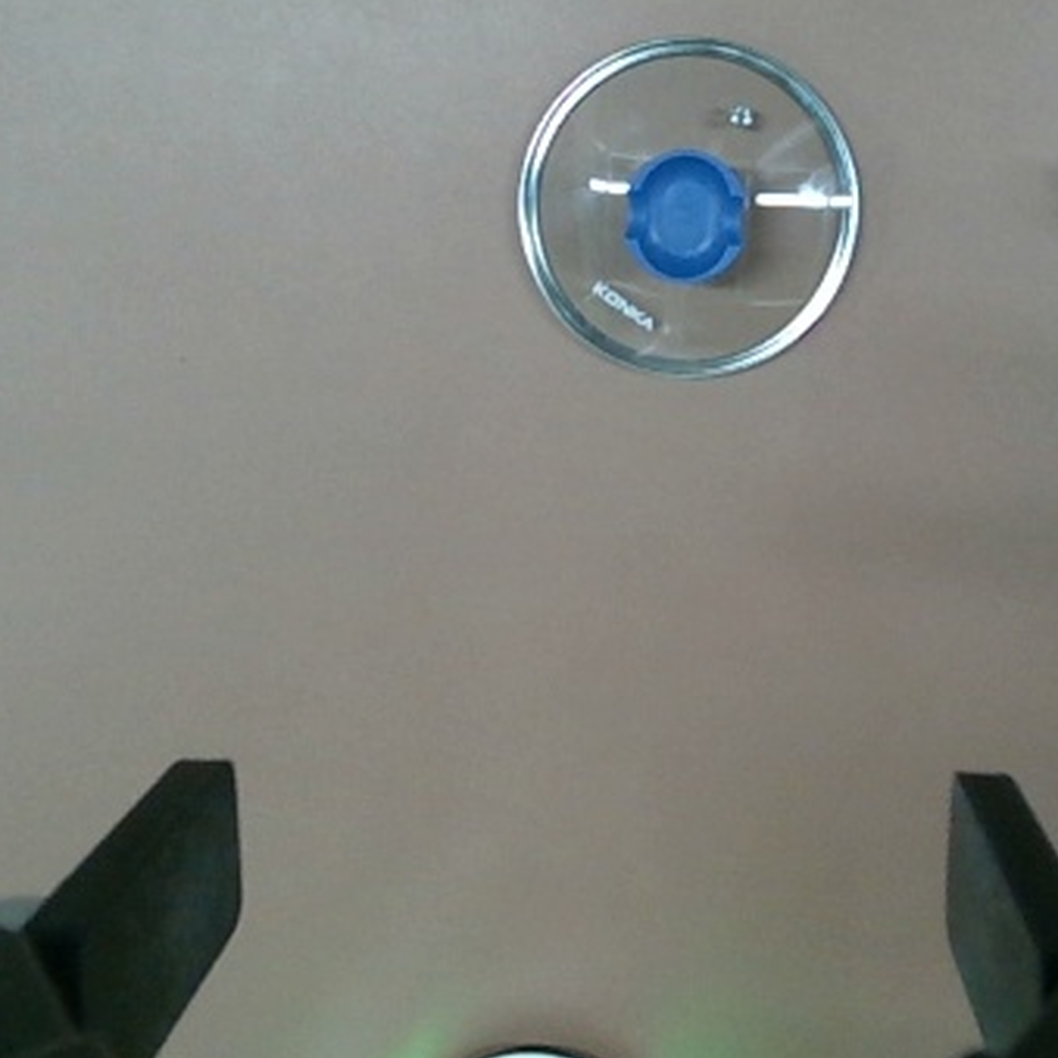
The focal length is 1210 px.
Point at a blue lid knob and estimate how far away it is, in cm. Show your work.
Pixel: (685, 198)
Endpoints: (681, 282), (691, 151)
Span in pixels = √((691 - 681)² + (282 - 151)²) = 131 px
Actual span ≈ 6.1 cm
Distance from the camera = focal length × actual span / span in pixels = 1210 × 6.1 / 131 = 56.3 cm
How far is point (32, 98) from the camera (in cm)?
62.1
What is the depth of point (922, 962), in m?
0.695
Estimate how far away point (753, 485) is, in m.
0.648
